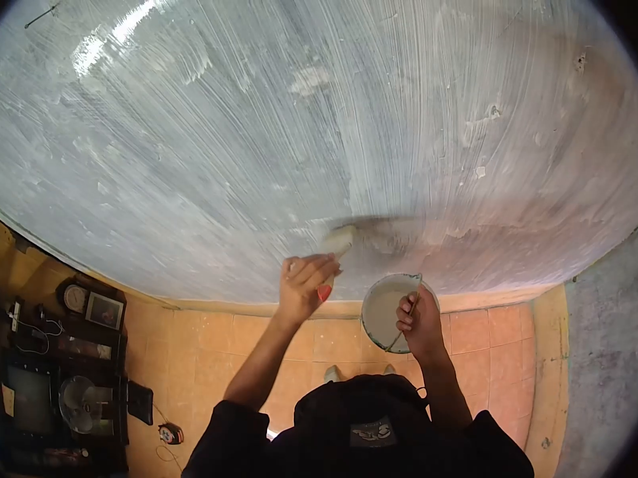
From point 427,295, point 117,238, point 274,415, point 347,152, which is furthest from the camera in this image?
point 274,415

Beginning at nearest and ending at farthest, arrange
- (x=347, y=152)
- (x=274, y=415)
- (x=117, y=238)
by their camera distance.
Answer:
(x=347, y=152)
(x=117, y=238)
(x=274, y=415)

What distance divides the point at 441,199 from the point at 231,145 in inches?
14.69

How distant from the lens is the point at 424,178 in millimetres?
373

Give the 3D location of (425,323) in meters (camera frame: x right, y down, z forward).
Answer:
(0.171, 0.131, 0.348)

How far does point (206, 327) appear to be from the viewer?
5.287 ft

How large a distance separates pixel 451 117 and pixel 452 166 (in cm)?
9.7

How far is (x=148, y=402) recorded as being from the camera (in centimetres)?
128.3

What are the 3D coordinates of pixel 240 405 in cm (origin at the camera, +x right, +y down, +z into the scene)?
(-14.0, 30.8, 35.8)

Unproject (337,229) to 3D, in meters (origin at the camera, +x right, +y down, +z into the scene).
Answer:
(0.040, -0.020, 0.517)

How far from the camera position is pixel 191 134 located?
0.958 feet

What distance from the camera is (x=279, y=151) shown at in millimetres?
335

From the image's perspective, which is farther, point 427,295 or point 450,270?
point 450,270

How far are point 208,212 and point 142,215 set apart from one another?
19.3cm

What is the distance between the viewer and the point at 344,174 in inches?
14.86

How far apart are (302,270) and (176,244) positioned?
0.44 metres

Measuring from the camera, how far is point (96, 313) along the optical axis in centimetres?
146.4

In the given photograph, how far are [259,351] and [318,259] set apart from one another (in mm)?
202

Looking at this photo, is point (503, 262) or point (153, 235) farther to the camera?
point (503, 262)

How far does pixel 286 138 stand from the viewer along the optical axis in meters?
0.31

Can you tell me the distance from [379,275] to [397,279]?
240 millimetres

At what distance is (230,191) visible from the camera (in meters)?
0.41
